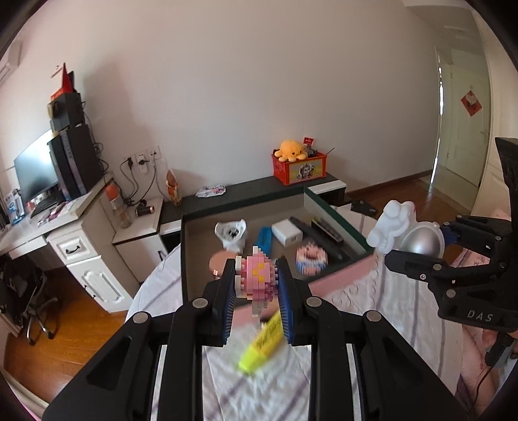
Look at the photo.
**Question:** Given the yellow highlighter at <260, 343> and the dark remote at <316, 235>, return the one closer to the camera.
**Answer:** the yellow highlighter

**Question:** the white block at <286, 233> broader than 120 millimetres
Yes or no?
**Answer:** no

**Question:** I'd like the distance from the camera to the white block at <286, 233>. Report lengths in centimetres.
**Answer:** 36.2 centimetres

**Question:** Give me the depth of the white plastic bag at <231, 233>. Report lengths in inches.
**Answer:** 13.8 inches

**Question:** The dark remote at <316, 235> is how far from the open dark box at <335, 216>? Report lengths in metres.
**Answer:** 0.057 metres

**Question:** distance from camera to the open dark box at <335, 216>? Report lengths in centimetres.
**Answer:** 35.1 centimetres

